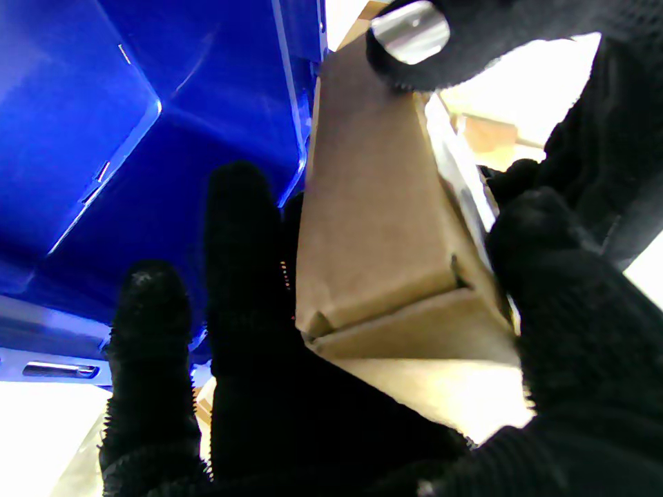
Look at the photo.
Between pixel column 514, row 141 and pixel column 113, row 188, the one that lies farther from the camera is pixel column 514, row 141.
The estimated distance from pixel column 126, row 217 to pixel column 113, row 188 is 2.9cm.
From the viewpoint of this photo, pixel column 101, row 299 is 25.7cm away.
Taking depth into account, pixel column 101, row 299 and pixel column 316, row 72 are 20.2cm apart.
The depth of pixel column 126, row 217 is 29.3cm.
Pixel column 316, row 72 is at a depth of 22.9cm.
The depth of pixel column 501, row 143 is 87.2cm.
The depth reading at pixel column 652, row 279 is 64.7cm.
